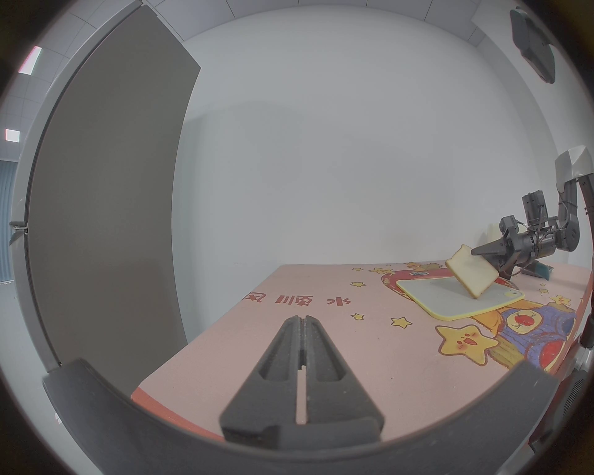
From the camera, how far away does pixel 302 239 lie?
0.558 meters

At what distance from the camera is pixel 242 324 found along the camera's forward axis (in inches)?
7.80

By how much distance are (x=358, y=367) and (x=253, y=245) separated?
0.504m

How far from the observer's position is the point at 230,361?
0.421ft

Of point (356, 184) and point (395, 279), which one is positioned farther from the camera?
point (356, 184)

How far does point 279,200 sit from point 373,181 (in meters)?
0.346

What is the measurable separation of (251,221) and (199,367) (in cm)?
48.9

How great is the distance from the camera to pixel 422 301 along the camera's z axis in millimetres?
237

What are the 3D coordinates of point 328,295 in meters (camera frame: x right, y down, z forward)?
(0.063, 0.121, 0.314)

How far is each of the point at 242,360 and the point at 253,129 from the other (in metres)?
0.688

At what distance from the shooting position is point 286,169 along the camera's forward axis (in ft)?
1.790

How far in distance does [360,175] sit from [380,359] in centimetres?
54.6

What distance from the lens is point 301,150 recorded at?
1.765 ft

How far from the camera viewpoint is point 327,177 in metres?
0.538

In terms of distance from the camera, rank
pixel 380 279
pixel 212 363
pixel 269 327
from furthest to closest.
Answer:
pixel 380 279
pixel 269 327
pixel 212 363

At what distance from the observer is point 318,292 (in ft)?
1.081

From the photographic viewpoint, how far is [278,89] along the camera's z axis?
527 mm

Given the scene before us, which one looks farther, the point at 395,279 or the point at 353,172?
the point at 353,172

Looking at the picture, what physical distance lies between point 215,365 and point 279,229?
465mm

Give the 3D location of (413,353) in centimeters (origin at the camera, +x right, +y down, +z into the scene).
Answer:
(13.1, 13.1, 12.9)

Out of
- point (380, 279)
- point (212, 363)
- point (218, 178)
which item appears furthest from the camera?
point (218, 178)

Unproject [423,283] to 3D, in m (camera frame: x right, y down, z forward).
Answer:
(0.312, 0.117, 0.325)

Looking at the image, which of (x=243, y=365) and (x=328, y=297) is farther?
(x=328, y=297)
